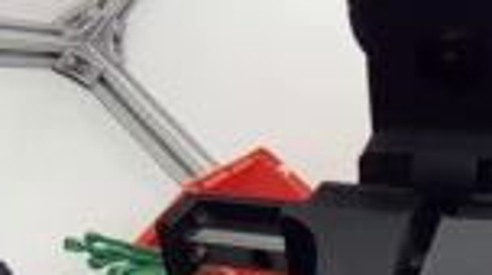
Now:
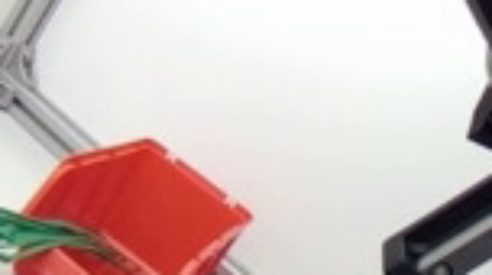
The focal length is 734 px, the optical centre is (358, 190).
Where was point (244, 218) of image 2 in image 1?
hidden
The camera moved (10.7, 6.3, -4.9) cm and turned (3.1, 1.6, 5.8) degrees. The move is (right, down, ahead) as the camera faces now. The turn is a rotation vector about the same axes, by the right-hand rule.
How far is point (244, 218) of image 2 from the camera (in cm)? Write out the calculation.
Same point in image 1: hidden, so can't triangulate
Estimated depth ~ 75.2 cm
